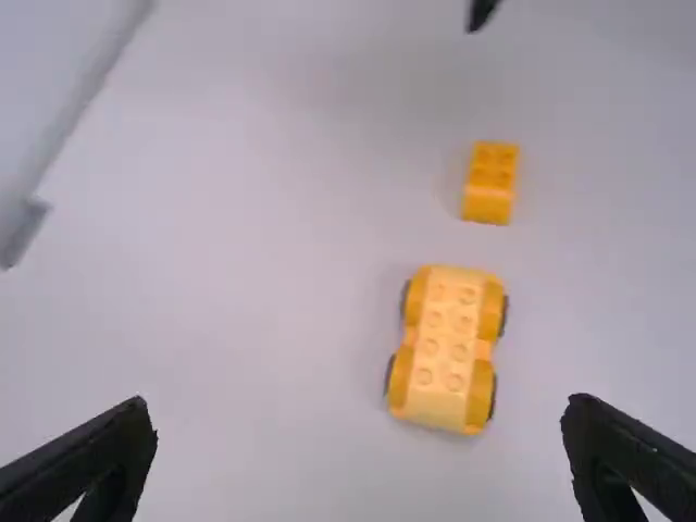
How much space is there between your fingertips and the yellow block at (489, 187)? Measure in meters. Return JSON.
Answer: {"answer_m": 0.220}
left shift needed to align gripper with the wheeled yellow car? Return JSON.
Answer: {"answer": false}
What is the depth gap between the gripper fingertips and the wheeled yellow car, along the approach direction only? Measure in meters. Return JSON.
Answer: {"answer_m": 0.106}
